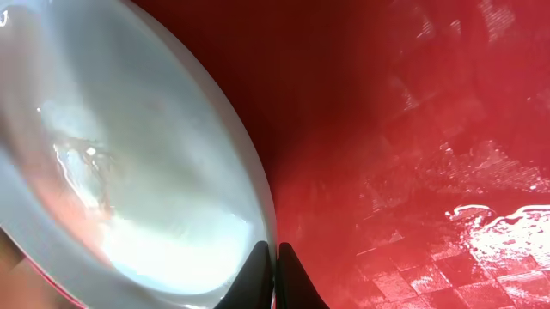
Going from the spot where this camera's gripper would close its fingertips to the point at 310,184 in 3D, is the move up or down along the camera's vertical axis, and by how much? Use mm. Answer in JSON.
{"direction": "up", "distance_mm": 24}

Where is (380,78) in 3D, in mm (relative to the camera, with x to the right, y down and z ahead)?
(29, -20, 76)

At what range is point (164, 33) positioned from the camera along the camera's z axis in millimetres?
93

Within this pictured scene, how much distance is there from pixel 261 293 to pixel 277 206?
4.7 centimetres

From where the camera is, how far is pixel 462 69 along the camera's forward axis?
0.222ft

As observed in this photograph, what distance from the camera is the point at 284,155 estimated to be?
9.8 cm

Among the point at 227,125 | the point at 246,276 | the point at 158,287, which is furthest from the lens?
the point at 158,287

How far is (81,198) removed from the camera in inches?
6.02

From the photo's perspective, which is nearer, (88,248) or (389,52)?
(389,52)

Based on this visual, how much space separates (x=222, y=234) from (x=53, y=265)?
0.133 metres

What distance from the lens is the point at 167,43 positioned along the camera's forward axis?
94mm

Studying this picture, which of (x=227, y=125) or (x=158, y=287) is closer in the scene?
(x=227, y=125)

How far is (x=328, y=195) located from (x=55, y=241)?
18.0 cm

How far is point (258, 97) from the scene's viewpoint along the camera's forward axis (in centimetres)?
9.2

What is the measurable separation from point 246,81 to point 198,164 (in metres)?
0.040

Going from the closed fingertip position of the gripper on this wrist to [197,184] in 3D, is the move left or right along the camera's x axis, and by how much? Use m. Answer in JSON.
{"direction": "left", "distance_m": 0.031}

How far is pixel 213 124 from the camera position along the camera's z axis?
101 mm

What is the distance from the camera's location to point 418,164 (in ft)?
0.269

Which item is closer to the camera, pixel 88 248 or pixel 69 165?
pixel 69 165

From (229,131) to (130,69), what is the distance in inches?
1.79

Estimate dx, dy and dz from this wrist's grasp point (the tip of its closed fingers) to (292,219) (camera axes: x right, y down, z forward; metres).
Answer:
(0.008, -0.009, 0.014)

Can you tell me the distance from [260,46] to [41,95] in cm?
11.8

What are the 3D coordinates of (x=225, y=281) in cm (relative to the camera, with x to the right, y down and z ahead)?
(-2.3, 6.3, 13.7)

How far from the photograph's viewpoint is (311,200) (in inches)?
4.01

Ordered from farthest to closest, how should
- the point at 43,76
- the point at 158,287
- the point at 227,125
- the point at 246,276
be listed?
the point at 158,287, the point at 43,76, the point at 227,125, the point at 246,276

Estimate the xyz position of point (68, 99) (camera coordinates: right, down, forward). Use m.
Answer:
(-0.093, -0.025, 0.126)

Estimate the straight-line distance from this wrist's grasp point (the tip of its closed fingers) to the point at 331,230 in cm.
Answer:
2.5
